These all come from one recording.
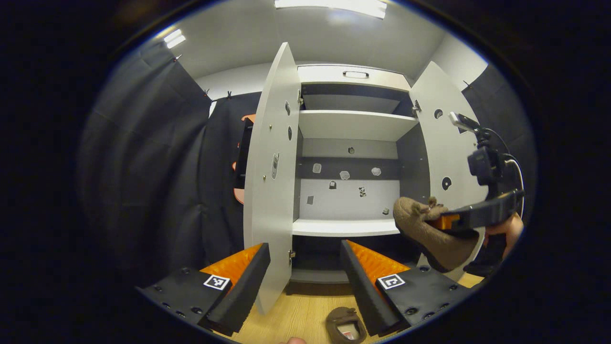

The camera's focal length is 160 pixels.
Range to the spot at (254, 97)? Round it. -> around 117 cm
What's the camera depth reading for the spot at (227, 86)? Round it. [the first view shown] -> around 145 cm
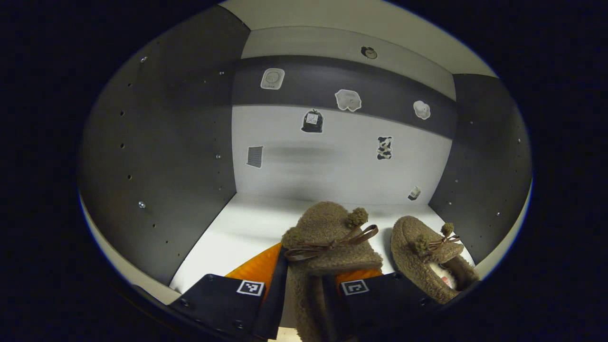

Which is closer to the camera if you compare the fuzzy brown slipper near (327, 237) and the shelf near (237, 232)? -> the fuzzy brown slipper
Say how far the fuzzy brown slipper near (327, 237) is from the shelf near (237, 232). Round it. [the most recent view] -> around 15 cm
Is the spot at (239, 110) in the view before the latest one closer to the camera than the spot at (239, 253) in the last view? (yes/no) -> no
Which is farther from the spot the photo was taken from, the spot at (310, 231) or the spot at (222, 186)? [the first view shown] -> the spot at (222, 186)
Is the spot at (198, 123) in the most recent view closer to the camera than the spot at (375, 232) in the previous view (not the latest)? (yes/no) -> yes
